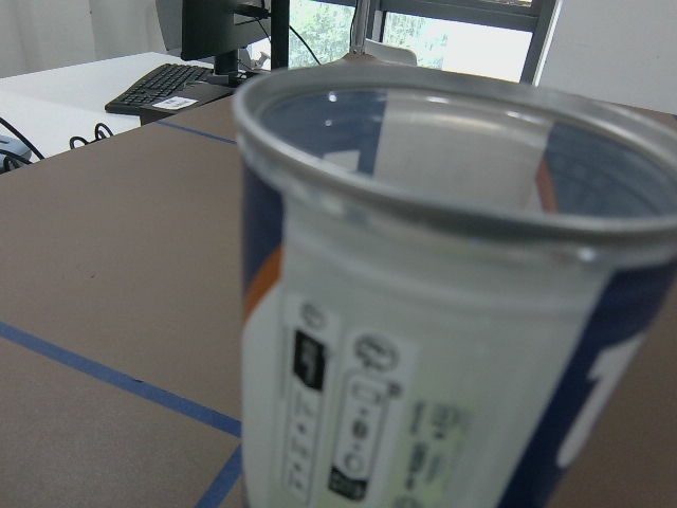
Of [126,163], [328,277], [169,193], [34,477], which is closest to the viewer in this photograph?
[328,277]

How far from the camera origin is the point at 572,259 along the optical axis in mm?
106

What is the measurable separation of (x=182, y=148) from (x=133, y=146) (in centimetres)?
5.9

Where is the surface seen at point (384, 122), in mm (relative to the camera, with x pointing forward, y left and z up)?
(195, -18, 53)

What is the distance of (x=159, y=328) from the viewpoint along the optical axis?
0.34 meters

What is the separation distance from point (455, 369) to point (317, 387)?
0.03m

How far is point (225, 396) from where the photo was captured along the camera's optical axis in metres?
0.30

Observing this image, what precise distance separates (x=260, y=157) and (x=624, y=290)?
0.324 feet

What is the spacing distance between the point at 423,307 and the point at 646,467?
0.890 feet

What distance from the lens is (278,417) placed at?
12.8cm

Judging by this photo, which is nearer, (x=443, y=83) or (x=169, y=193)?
(x=443, y=83)

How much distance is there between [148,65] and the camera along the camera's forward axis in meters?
1.38

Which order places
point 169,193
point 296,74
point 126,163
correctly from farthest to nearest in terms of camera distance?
1. point 126,163
2. point 169,193
3. point 296,74

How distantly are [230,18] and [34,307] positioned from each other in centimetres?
86.9

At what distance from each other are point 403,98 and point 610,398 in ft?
0.87

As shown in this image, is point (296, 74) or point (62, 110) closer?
point (296, 74)

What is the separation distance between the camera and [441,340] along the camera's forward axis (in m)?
0.11

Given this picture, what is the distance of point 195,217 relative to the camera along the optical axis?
1.585 ft

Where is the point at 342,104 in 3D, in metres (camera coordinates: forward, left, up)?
(0.183, -0.001, 0.057)

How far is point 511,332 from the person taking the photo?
111 mm

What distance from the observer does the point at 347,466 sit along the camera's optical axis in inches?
4.89

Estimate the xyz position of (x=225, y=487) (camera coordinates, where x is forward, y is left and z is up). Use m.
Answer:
(0.249, 0.057, -0.118)
